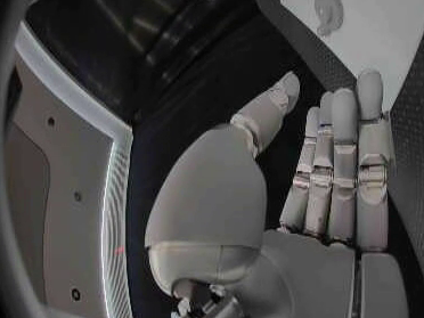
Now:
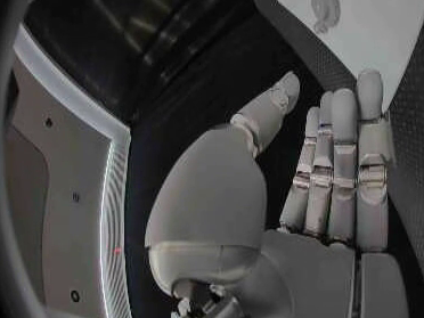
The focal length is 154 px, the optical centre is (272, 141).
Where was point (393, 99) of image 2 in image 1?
[395, 102]
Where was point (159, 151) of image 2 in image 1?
[160, 151]
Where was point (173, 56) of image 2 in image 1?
[176, 57]
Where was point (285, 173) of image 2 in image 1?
[285, 173]
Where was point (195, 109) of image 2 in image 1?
[197, 110]
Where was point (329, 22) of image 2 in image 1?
[332, 25]
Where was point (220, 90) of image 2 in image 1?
[222, 91]
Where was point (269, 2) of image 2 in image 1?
[272, 4]
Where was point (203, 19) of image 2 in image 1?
[205, 21]
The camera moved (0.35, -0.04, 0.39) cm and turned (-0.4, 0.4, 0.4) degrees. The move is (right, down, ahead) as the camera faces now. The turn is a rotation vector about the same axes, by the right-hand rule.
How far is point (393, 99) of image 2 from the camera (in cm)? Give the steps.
Match in image 1: (395, 102)
Lens distortion: too large to triangulate
Depth ≈ 15.9 cm
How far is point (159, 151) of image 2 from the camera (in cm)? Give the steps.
Match in image 1: (160, 151)
Lens distortion: too large to triangulate
Depth ≈ 106.5 cm
